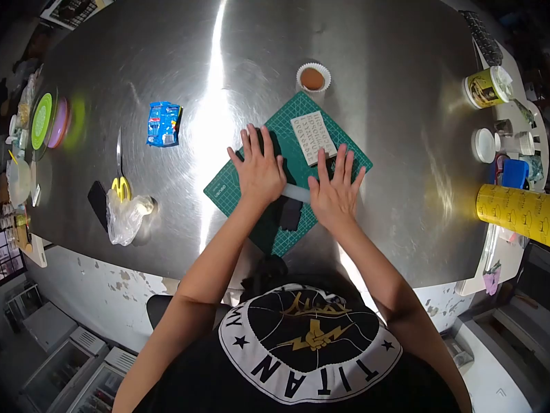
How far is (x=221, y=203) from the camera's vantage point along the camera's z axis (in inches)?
17.41

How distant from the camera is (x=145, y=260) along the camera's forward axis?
0.476 m

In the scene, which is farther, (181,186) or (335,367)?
(181,186)

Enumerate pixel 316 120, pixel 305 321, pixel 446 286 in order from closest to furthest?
pixel 305 321 → pixel 316 120 → pixel 446 286

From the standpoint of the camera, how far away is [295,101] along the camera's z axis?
0.397 metres

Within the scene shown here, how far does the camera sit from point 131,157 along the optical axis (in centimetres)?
44.1

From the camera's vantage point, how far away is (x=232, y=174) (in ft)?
1.420

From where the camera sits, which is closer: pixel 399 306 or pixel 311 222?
pixel 399 306

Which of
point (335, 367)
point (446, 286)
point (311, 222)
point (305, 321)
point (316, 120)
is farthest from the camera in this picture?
point (446, 286)

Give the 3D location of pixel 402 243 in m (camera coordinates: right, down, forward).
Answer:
(0.307, 0.087, 0.436)

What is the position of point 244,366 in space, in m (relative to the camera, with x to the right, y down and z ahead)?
(-0.029, 0.145, 0.150)

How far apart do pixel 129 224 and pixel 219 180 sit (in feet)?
0.778

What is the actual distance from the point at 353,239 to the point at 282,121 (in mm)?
268

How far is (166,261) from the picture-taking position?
47.8 centimetres

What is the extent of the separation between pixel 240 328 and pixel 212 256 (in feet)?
0.460

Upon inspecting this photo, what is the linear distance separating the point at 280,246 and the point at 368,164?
0.260m

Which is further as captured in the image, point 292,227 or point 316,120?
point 292,227

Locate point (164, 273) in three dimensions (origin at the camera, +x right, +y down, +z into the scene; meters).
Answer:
(-0.293, 0.174, 0.481)

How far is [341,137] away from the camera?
1.333 feet

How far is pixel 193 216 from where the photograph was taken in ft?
1.517

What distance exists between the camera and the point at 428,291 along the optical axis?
1288 millimetres

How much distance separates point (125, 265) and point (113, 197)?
21.8 centimetres

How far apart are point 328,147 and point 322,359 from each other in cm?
35.5
